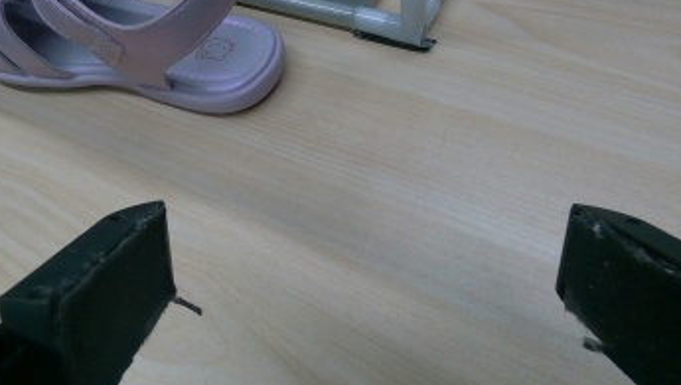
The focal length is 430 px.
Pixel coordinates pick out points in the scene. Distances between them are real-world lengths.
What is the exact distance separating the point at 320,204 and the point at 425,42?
0.096 metres

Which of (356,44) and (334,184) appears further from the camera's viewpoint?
(356,44)

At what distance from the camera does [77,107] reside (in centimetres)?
20.4

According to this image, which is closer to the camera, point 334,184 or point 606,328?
point 606,328

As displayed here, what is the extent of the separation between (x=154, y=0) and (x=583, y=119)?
9.08 inches

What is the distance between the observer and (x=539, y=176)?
0.536ft

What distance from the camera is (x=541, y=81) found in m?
0.188

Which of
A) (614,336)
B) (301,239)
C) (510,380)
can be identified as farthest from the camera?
(301,239)

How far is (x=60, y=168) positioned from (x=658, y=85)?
0.848 ft

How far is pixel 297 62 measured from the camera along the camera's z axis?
20.6 cm

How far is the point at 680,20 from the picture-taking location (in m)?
0.200

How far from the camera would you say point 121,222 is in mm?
79

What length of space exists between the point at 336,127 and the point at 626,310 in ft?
0.424

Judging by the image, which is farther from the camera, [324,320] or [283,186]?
[283,186]

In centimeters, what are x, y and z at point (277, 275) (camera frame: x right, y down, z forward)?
(-2.2, 2.9, 15.1)

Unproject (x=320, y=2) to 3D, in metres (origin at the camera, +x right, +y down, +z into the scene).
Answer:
(-0.010, -0.095, 0.214)

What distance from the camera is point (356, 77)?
0.197 m

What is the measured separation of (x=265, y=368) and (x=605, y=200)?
0.132 m

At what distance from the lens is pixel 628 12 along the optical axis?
0.675ft

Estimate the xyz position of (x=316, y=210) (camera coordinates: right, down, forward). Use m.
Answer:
(-0.009, 0.007, 0.163)

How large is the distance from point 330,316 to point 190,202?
7.3 cm

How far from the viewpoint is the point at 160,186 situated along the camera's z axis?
6.90 inches

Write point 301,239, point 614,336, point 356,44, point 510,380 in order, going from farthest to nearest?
point 356,44 → point 301,239 → point 510,380 → point 614,336
